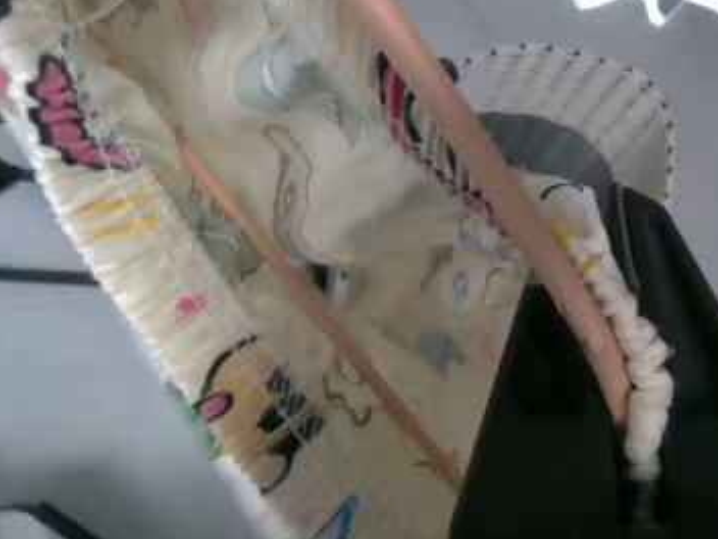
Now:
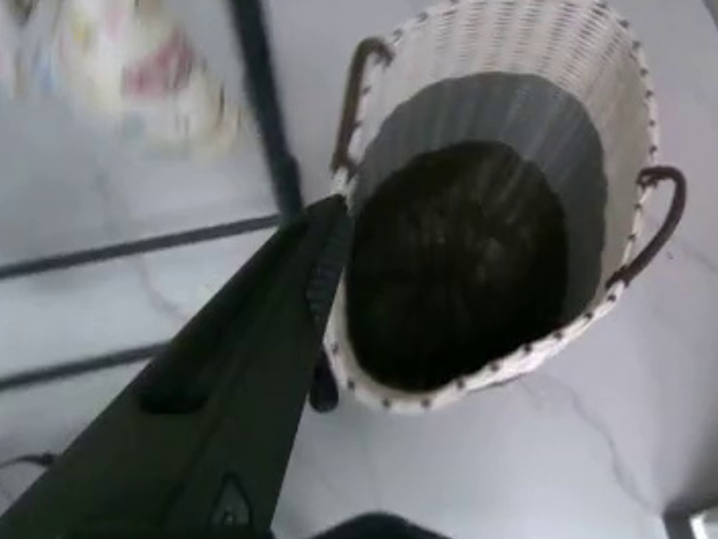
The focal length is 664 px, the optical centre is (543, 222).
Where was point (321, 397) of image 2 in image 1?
hidden
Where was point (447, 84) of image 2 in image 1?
[497, 116]
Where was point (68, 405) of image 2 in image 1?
[83, 311]
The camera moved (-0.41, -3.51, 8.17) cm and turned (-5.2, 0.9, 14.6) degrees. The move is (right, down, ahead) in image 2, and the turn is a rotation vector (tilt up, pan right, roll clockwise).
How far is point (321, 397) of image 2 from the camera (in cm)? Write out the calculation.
Match in image 1: hidden, so can't triangulate
Depth by eye ≈ 93.2 cm
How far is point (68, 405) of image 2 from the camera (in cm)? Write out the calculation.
Match in image 1: (83, 311)
Lens distortion: too large to triangulate
Depth by eye ≈ 86.2 cm
